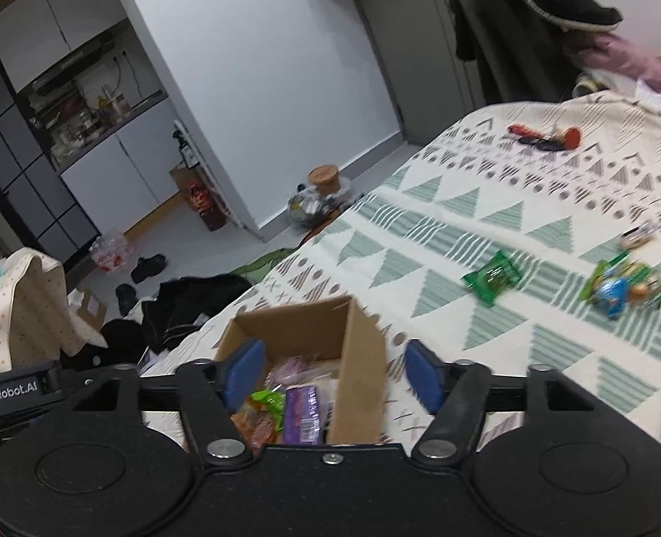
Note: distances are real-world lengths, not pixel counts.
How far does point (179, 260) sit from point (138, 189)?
901 millimetres

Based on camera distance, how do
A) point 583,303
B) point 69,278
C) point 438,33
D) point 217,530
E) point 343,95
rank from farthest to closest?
point 69,278 → point 343,95 → point 438,33 → point 583,303 → point 217,530

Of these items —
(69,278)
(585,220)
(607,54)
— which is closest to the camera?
(585,220)

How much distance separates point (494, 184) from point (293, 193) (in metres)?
1.172

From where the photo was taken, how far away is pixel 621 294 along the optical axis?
0.269 metres

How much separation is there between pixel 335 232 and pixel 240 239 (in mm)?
1173

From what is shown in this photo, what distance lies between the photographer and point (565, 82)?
64.1 centimetres

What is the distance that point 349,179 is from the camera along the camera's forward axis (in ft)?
5.607

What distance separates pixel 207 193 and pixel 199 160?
0.222 meters

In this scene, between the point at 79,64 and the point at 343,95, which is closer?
the point at 343,95

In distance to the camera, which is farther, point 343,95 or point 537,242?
point 343,95

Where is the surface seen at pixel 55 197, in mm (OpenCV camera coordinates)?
(-2263, -560, 2289)

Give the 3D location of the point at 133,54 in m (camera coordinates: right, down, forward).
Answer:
(-1.588, -1.697, 2.192)

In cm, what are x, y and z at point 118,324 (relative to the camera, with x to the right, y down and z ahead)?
(-87.6, 23.8, 129.4)

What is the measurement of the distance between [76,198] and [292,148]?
5.516 ft

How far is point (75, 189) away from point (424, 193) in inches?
94.97

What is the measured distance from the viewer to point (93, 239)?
256.3 centimetres

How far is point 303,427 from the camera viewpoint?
0.317 m

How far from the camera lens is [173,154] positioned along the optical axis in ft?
7.597

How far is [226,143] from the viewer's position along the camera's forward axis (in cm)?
134.9

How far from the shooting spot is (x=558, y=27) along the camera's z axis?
2.146 ft

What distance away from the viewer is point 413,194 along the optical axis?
596 millimetres

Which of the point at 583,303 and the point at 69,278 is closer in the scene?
the point at 583,303
